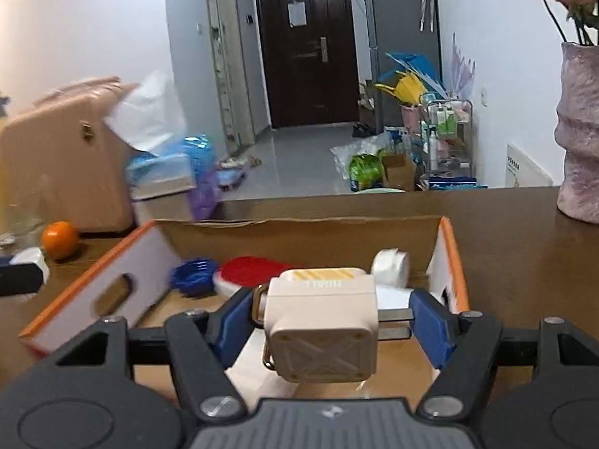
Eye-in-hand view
- Approaching the orange located at 59,239 to sweep it apart from the cream cube-shaped charger plug: come at it from the right or left, in camera terms? Return JSON.
- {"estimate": "right"}
- If a pointer landed on the white tape roll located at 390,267 when it was meant for the orange located at 59,239, which direction would correct it, right or left? Return JSON.
- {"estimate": "left"}
- Stretching a string straight from the camera to each, which of the white tape roll or the cream cube-shaped charger plug needs less string? Return JSON.
- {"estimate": "the cream cube-shaped charger plug"}
- Subtracting the camera distance of the cream cube-shaped charger plug from that of the orange located at 59,239, is the result positive or negative? Return JSON.
- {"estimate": "positive"}
